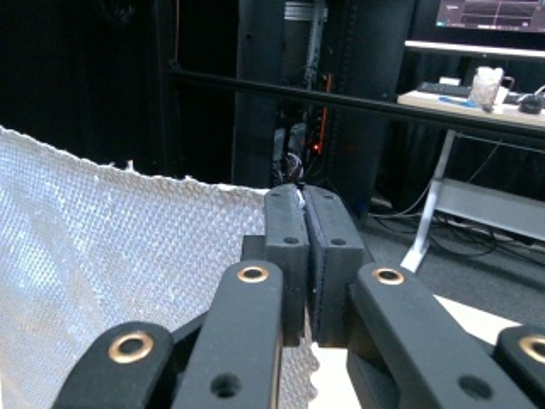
Q1. the depth at the spot at pixel x=484, y=109?
A1. 1010 mm

Q2. The spot at pixel x=75, y=259 is less than 300 mm from camera, true? Answer yes or no.
A2. yes

Q3. How far into the scene is the spot at pixel x=5, y=23, counting from the camera?
A3. 1082 mm

Q4. camera to the spot at pixel x=99, y=87 distance pls
A4. 1365 mm

Q5. Which object has the greater depth, the spot at pixel x=46, y=338 or the spot at pixel x=332, y=116?
A5. the spot at pixel x=332, y=116

Q6. How distant is the spot at pixel x=453, y=115 from the spot at pixel x=5, y=23?
A6. 1308 mm

Q7. Checking: how far is the spot at pixel x=453, y=115 from my camera right now?
A7. 967 mm

